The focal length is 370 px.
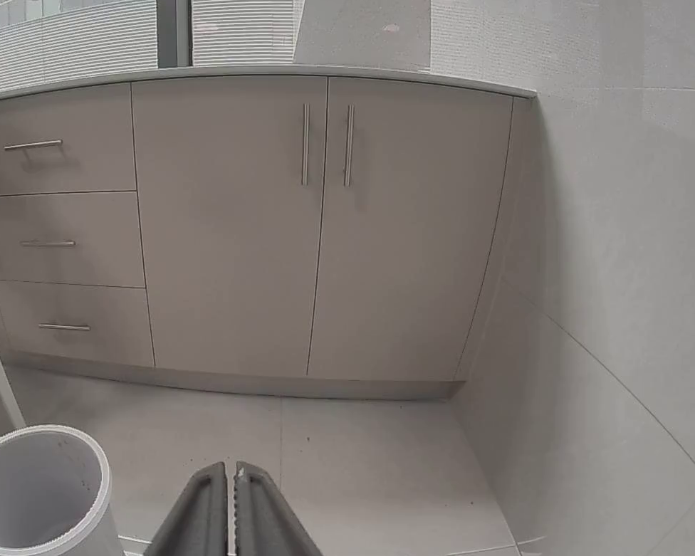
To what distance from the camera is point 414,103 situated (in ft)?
2.23

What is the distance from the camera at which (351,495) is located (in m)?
0.73

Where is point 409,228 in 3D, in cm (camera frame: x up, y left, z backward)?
(9.8, -12.8, -77.6)

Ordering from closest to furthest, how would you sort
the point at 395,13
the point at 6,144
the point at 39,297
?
the point at 6,144 → the point at 39,297 → the point at 395,13

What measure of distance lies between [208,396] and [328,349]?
361 mm

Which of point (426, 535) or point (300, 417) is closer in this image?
point (426, 535)

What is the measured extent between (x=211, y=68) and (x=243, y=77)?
61mm

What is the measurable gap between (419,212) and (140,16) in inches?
40.82

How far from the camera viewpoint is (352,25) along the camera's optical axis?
3.570 feet

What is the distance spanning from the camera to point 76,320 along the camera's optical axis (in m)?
0.73

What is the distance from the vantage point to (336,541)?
62.0 centimetres

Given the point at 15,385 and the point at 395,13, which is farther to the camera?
the point at 395,13

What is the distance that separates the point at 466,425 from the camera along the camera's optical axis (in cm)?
94.2

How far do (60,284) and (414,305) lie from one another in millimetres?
829

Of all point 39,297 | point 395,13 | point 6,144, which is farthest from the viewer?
point 395,13

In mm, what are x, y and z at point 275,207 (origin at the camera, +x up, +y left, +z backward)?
(139, 137, -712)

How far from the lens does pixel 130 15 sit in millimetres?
873

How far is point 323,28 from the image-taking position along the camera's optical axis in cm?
106.8

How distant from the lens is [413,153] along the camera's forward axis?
717 millimetres

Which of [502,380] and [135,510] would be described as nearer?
[135,510]

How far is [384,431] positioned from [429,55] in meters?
1.15

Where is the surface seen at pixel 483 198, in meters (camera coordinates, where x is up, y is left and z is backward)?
(0.159, -0.286, -0.778)

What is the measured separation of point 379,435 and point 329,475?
0.611ft
